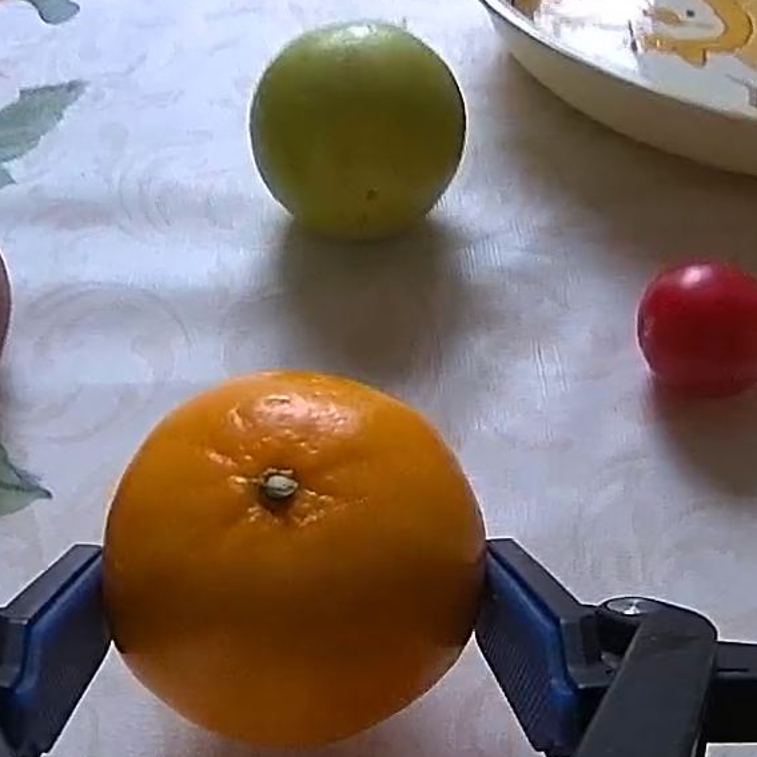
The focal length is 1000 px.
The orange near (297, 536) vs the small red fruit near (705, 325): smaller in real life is the small red fruit.
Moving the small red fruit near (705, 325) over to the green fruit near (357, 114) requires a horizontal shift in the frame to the left.
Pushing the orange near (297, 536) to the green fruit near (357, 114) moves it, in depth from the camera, farther
